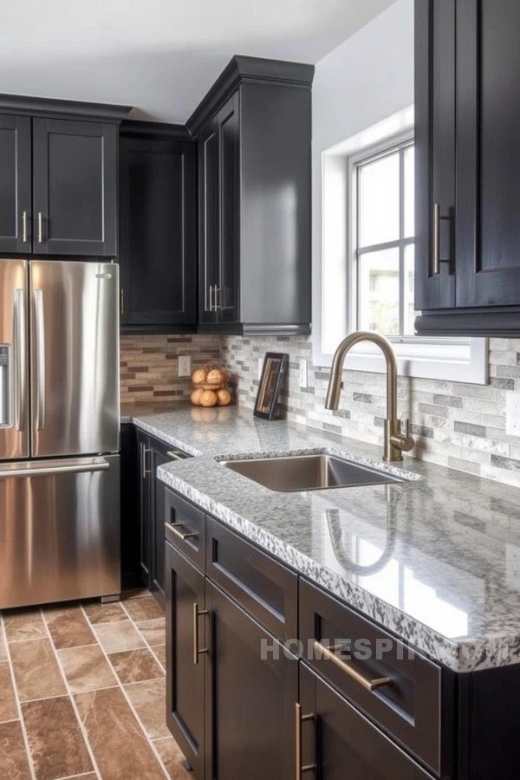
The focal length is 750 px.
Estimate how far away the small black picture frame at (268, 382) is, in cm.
348.8
